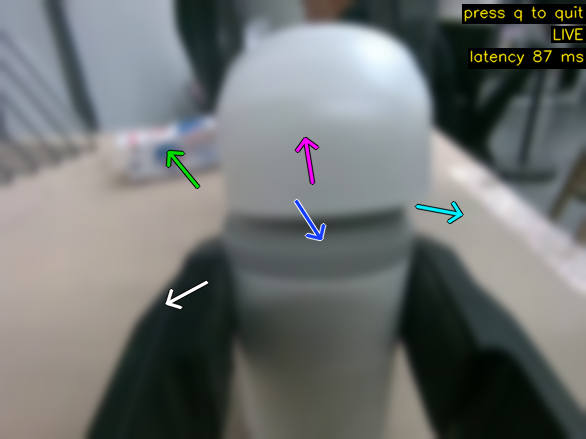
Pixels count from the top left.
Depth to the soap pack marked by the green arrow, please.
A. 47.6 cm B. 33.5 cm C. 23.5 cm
B
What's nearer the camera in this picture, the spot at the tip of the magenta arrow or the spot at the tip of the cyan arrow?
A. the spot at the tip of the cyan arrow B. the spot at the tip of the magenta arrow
B
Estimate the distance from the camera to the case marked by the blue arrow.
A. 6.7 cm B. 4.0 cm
A
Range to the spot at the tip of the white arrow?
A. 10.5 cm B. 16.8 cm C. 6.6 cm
C
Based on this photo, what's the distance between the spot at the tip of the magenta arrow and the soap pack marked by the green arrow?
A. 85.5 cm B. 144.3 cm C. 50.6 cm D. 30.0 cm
D
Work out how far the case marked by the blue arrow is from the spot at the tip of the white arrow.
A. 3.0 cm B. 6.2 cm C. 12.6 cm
A
